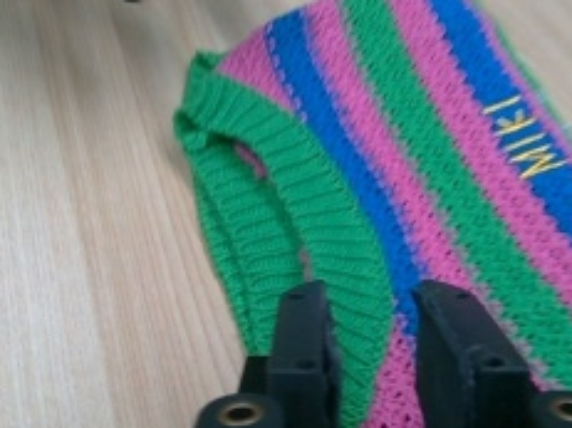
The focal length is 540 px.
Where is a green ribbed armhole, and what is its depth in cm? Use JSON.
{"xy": [283, 214], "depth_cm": 16.5}
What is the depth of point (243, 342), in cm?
15.2
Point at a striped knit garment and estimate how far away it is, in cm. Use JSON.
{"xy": [392, 169], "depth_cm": 16.8}
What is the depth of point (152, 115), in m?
0.188
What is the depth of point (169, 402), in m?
0.141
